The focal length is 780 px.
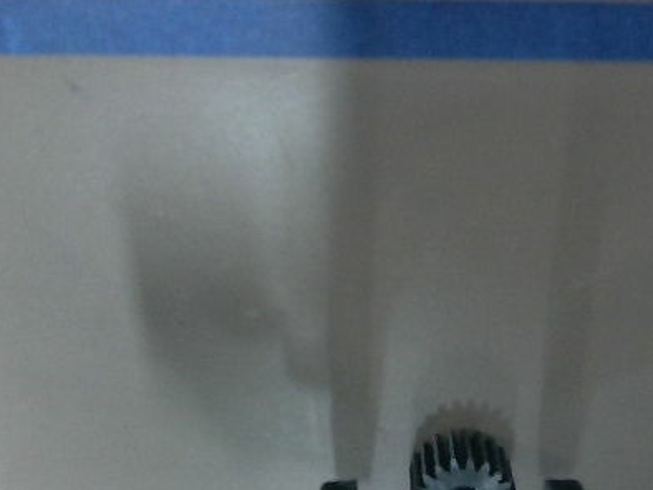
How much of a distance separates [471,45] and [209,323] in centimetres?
7.8

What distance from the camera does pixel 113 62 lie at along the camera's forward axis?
14.5 centimetres

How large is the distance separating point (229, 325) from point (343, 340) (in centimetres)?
2.4

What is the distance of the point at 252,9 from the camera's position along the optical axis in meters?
0.139

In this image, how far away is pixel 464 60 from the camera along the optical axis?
0.458 feet

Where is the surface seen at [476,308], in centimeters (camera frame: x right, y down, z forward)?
(3.2, 1.3, 16.2)

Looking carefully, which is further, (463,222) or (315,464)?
(315,464)

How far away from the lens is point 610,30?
0.135 metres

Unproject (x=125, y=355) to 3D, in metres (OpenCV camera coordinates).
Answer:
(-0.043, 0.024, 0.170)

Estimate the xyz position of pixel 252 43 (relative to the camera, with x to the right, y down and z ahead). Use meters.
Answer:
(-0.013, -0.036, 0.141)

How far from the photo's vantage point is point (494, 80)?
0.141 meters

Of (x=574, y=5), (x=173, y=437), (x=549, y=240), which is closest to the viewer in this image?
(x=574, y=5)

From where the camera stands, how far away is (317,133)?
148mm

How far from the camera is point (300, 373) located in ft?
0.561

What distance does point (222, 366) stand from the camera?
171mm

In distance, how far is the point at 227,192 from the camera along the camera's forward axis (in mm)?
154

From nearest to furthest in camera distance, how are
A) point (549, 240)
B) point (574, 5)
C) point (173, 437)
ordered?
point (574, 5), point (549, 240), point (173, 437)

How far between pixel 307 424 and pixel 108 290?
0.052 meters

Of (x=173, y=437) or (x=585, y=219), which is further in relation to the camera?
(x=173, y=437)

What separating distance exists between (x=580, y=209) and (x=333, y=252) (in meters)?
0.051

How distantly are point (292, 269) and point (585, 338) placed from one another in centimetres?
6.5

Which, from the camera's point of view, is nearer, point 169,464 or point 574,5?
point 574,5

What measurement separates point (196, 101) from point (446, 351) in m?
0.073
